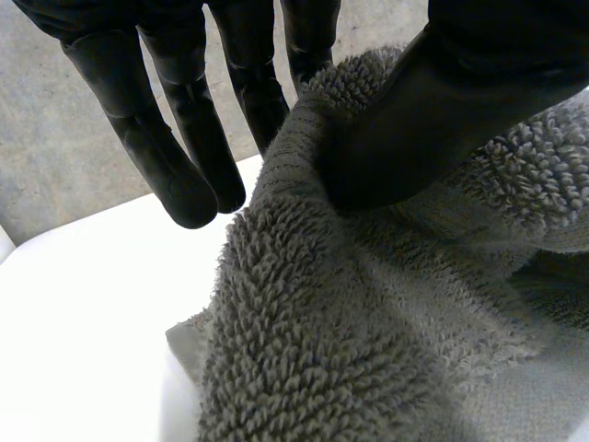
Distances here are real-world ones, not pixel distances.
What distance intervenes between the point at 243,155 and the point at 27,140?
1.157 feet

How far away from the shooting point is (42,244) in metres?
0.572

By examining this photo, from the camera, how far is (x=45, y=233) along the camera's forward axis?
2.039 ft

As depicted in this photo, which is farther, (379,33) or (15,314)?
(379,33)

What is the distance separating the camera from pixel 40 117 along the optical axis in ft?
1.871

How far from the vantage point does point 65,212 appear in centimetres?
62.8

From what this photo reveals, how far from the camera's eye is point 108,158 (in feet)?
2.041

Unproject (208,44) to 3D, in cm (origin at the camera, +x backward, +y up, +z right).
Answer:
(-61.1, 30.6, -14.8)

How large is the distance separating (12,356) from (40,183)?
0.376m

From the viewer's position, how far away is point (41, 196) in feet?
1.994

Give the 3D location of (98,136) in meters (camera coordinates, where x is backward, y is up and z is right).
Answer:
(-0.606, 0.148, -0.332)

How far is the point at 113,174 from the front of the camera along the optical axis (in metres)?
0.634

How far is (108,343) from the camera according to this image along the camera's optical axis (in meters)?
0.308

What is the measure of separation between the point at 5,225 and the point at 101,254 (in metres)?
0.266

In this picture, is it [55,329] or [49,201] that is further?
[49,201]

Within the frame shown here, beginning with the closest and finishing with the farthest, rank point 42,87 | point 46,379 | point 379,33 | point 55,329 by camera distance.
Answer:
point 46,379
point 55,329
point 42,87
point 379,33

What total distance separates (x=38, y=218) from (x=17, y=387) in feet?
1.376

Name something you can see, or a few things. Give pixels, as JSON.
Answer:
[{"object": "towel", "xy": [322, 350]}]
